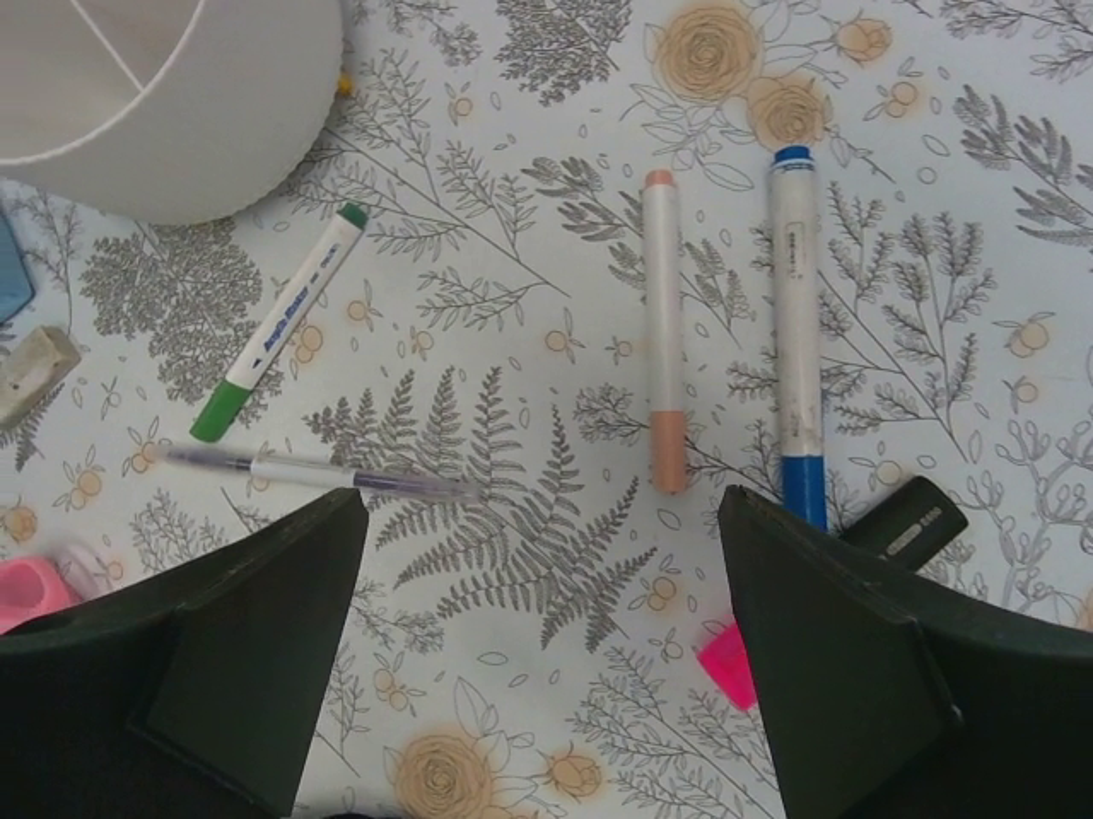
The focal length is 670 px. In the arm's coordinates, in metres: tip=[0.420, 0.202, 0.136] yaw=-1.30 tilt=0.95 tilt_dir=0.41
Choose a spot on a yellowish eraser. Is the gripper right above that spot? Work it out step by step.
Yellowish eraser: pixel (43, 357)
Where the gripper would land: (601, 483)
Gap right in the picture: about -0.256 m
Gap up in the picture: about 0.055 m
Picture right, in the arm's axes = (cos(yaw), sin(yaw)) = (cos(-1.30), sin(-1.30)) = (0.267, -0.964)
Picture up, in the arm's axes = (-sin(yaw), cos(yaw)) = (0.964, 0.267)
Move = gap right * picture right + gap up * picture up = -0.256 * (0.267, -0.964) + 0.055 * (0.964, 0.267) = (-0.015, 0.261) m
Goal = tip + move = (0.420, 0.202) + (-0.015, 0.261) = (0.405, 0.463) m
Distance to move = sqrt((-0.015)^2 + 0.261^2) = 0.261 m
Lined up (within 0.02 m)? 0.261 >= 0.02, so no
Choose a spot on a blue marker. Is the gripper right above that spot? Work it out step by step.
Blue marker: pixel (794, 214)
Where the gripper would land: (601, 483)
Gap right in the picture: about 0.072 m
Gap up in the picture: about 0.097 m
Picture right, in the arm's axes = (cos(yaw), sin(yaw)) = (cos(-1.30), sin(-1.30)) = (0.267, -0.964)
Picture up, in the arm's axes = (-sin(yaw), cos(yaw)) = (0.964, 0.267)
Move = gap right * picture right + gap up * picture up = 0.072 * (0.267, -0.964) + 0.097 * (0.964, 0.267) = (0.113, -0.044) m
Goal = tip + move = (0.420, 0.202) + (0.113, -0.044) = (0.533, 0.158) m
Distance to move = sqrt(0.113^2 + (-0.044)^2) = 0.121 m
Lined up (within 0.02 m)? 0.121 >= 0.02, so no
